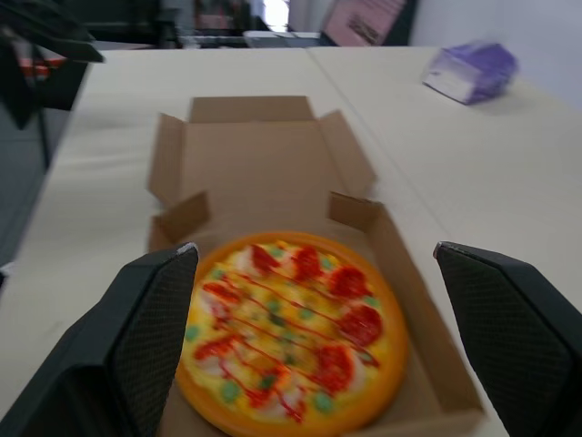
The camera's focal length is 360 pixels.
<question>Find the pizza and give the pixel.</question>
<answer>291,332</answer>
